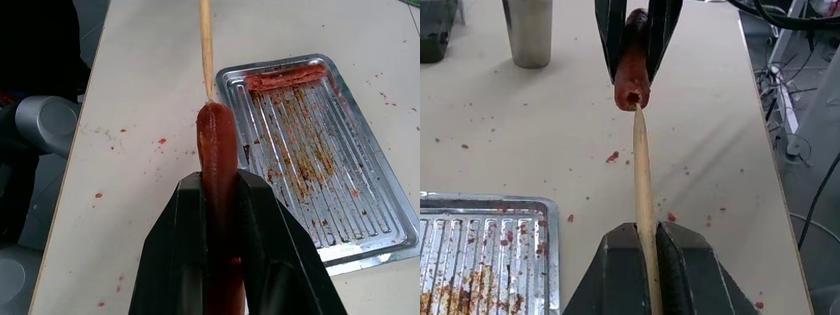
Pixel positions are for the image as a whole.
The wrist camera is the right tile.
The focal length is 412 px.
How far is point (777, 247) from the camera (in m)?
0.316
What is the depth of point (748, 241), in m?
0.318
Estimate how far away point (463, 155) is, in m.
0.367
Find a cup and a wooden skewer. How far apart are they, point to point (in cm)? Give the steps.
Cup: pixel (527, 22), depth ≈ 45.0 cm
Wooden skewer: pixel (643, 189), depth ≈ 11.1 cm
Gap in the image plane ≈ 22.5 cm
Depth gap = 45.0 - 11.1 = 33.9 cm
Straight-line distance = √(gap in the image plane² + depth gap²) = √(22.5² + 33.9²) = 40.7 cm
